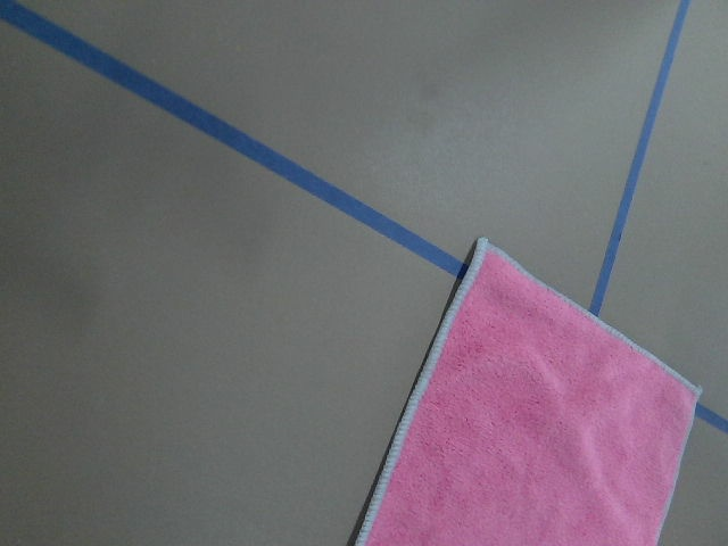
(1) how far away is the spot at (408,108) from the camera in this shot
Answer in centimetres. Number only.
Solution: 30.5
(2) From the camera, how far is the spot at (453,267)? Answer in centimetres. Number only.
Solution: 31.6
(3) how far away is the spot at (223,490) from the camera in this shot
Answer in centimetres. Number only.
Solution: 25.5
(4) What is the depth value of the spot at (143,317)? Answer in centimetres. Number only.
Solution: 24.1
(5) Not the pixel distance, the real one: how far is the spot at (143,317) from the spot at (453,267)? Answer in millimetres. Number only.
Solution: 173
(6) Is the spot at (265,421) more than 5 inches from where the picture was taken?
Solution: Yep
